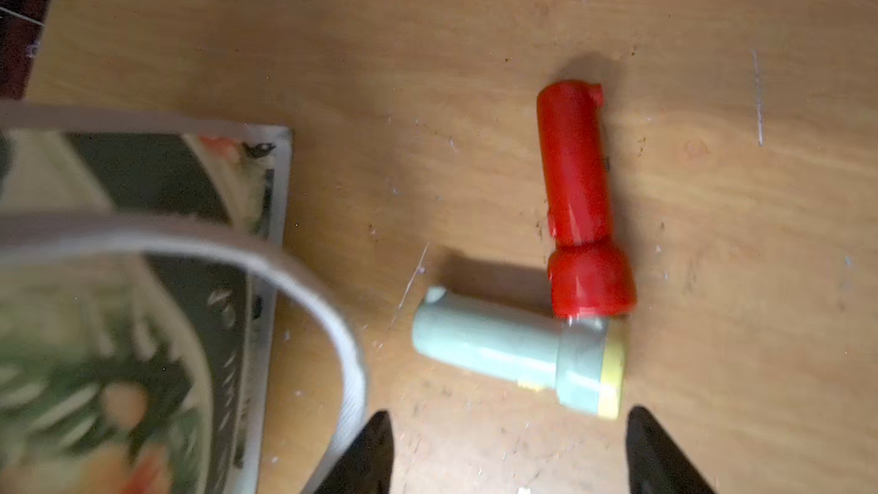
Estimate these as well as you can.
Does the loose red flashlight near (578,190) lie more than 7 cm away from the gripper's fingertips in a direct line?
Yes
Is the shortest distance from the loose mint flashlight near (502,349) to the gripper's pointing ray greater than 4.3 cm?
Yes
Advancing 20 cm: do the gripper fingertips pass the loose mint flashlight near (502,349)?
Yes
